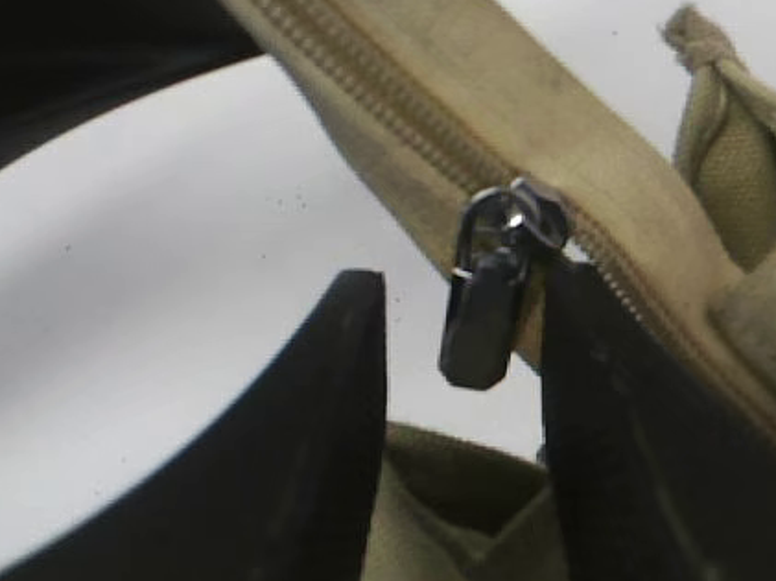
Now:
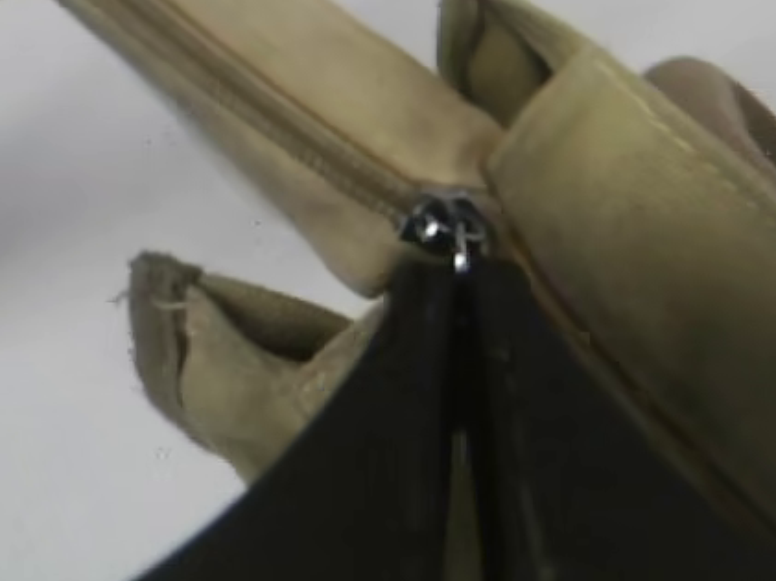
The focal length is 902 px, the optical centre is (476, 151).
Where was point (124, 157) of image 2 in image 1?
[259, 210]
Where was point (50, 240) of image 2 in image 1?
[181, 289]
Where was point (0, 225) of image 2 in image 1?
[133, 270]
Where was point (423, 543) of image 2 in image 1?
on the gripper
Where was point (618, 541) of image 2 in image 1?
on the gripper
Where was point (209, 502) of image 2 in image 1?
out of view
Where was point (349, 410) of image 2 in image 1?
on the gripper
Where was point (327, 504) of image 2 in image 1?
on the gripper
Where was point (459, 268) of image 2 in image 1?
on the gripper
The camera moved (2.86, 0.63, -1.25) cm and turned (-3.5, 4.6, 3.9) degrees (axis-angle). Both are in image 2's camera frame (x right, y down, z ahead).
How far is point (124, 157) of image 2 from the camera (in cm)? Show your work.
Same point in image 1: (259, 210)
Lens distortion: small
With the camera's turn undone = (259, 210) rotated by (3.5, -4.6, -3.9) degrees = (184, 173)
Shift in x = 184 - 124 = 60 px
Pixels from centre = 184 - 476 = -292 px
Depth = (focal length * move right - pixels from centre * move ahead) / shift = (902 * 2.86 - (-292) * (-1.25)) / 60 = (2579.72 - 365) / 60 = 2214.72 / 60 = 36.9 cm
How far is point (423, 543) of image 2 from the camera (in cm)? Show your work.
Same point in image 1: it moves with the camera, so can't triangulate
Depth ~ 6.3 cm
